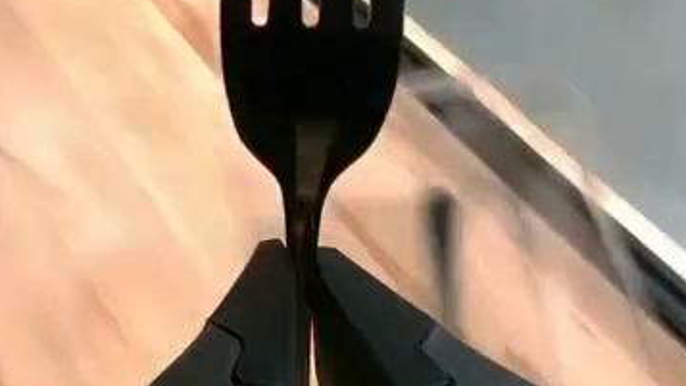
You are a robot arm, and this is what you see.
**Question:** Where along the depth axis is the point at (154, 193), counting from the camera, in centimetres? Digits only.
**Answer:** 40.5

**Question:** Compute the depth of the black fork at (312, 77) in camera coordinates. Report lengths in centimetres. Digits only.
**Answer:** 9.4

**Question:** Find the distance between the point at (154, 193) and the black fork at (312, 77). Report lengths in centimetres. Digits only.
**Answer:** 33.4

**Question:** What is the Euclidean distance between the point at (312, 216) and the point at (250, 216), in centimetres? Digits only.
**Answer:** 30.1

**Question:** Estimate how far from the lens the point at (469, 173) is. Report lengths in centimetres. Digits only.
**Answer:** 40.6

